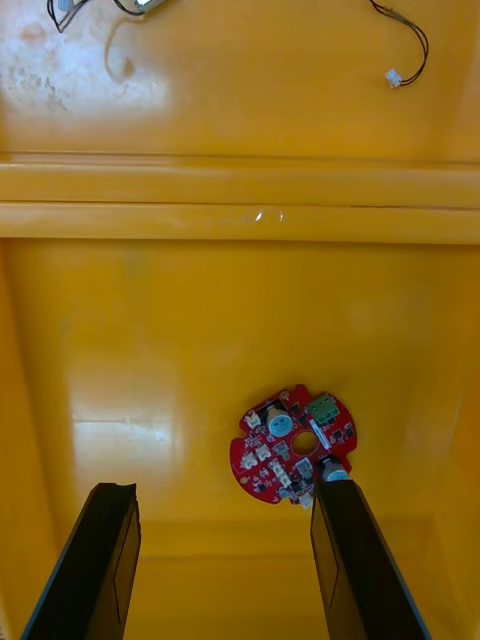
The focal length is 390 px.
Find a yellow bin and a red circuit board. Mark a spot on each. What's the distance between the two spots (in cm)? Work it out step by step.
Yellow bin: pixel (175, 225), depth ≈ 16.5 cm
Red circuit board: pixel (269, 458), depth ≈ 27.0 cm
Gap in the image plane ≈ 14.6 cm
Depth gap = 27.0 - 16.5 = 10.5 cm
Straight-line distance = sqrt(gap in the image plane^2 + depth gap^2) = sqrt(14.6^2 + 10.5^2) = 18.0 cm
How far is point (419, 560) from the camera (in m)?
0.32
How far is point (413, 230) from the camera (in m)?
0.17
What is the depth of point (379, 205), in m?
0.16
